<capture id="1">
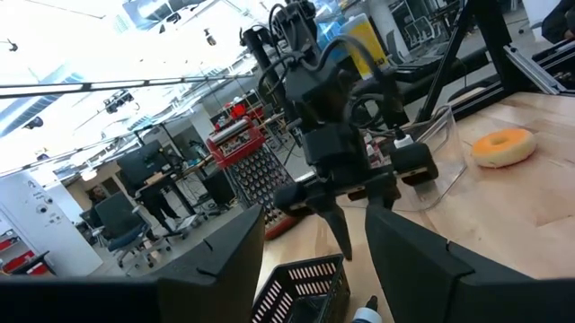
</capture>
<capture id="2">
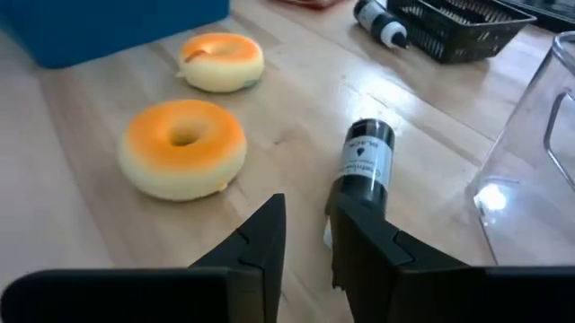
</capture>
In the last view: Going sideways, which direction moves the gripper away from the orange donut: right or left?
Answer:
Right.
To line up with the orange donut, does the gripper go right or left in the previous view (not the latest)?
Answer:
Right.
